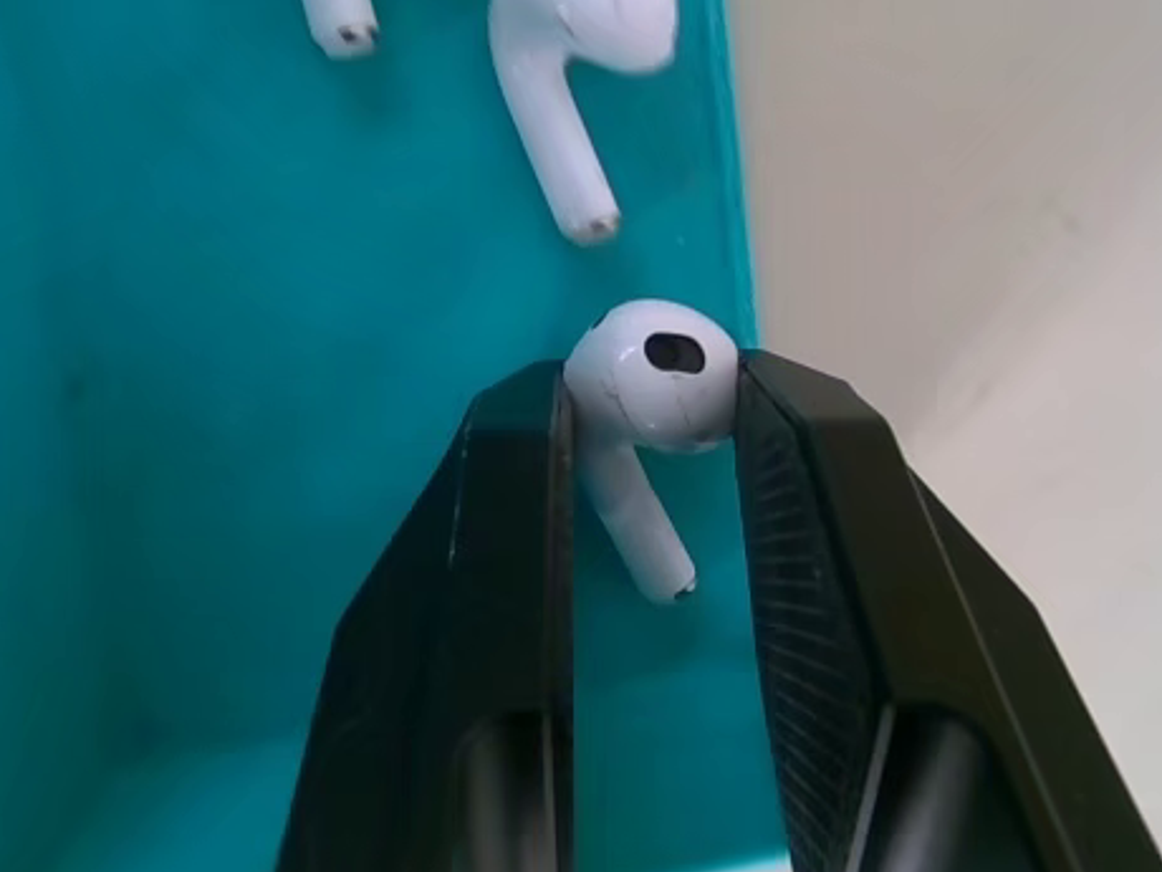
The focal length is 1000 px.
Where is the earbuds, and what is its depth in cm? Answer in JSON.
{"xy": [650, 380], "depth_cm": 9.7}
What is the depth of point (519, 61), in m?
0.104
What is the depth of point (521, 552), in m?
0.067
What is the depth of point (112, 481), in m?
0.108
